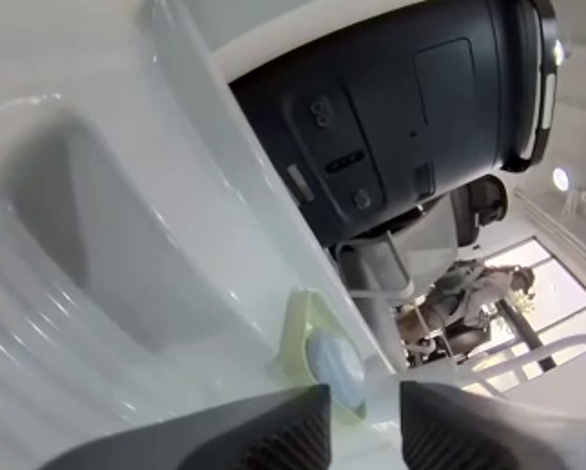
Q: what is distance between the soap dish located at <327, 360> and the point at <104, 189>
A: about 17.8 cm
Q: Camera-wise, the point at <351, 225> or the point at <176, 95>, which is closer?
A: the point at <176, 95>
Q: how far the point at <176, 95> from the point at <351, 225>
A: about 56.1 cm
